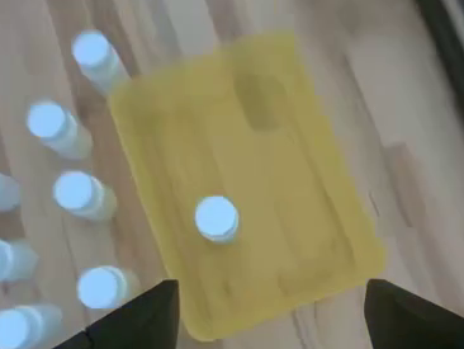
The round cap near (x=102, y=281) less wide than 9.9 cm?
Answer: Yes.
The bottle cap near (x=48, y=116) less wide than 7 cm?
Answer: Yes.
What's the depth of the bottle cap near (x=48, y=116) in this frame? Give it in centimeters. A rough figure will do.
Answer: Around 38 cm.
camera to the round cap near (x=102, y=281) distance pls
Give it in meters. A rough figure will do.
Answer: Around 0.36 m.
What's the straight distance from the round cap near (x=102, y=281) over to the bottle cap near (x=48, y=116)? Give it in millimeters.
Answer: Around 162 mm.
